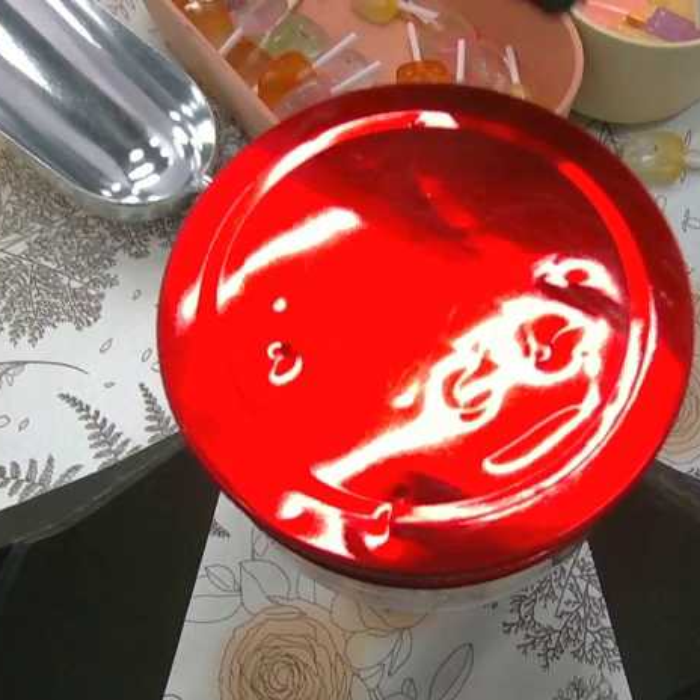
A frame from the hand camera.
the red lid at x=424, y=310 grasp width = 2.7 inches.
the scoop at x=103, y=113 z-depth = 8.1 inches.
